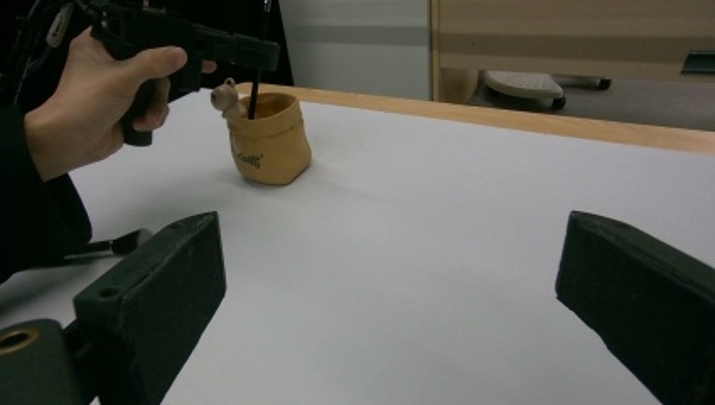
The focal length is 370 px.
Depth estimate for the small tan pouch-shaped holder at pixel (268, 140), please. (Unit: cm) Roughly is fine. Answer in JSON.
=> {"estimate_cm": 36}
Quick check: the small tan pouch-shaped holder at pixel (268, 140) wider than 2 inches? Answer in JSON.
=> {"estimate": true}
